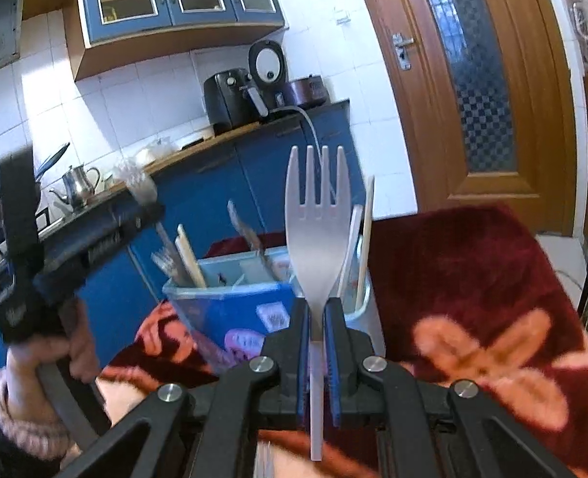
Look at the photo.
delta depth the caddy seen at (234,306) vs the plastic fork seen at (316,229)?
3.4 inches.

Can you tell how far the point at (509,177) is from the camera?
43.0 inches.

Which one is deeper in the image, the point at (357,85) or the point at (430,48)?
The point at (357,85).

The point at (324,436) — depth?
7.7 inches.

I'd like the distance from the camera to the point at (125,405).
10.8 inches.

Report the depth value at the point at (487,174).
45.7 inches.

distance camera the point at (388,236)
17.3 inches.

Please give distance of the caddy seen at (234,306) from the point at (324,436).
4.9 inches.

